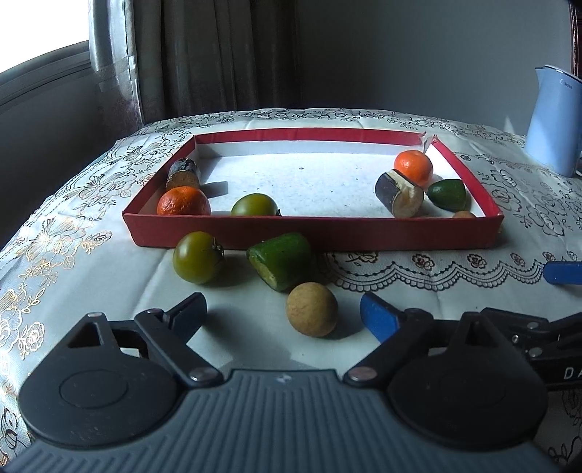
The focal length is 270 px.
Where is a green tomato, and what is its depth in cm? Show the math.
Pixel: (196, 257)
Edges: (183, 279), (212, 236)
Apparent span = √((212 − 183)² + (279 − 236)²) = 52 px
True span ≈ 3.3 cm
Distance = focal length × true span ÷ apparent span = 270 × 3.3 ÷ 52 = 17.1 cm
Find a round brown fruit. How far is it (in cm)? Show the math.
Pixel: (311, 308)
Edges: (312, 282), (312, 337)
Apparent span = 337 − 282 = 55 px
True span ≈ 2.9 cm
Distance = focal length × true span ÷ apparent span = 270 × 2.9 ÷ 55 = 14.2 cm
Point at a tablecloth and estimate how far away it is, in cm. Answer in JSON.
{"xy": [90, 277], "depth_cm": 17.7}
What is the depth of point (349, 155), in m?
0.323
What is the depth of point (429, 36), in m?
0.779
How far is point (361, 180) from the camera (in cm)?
27.5
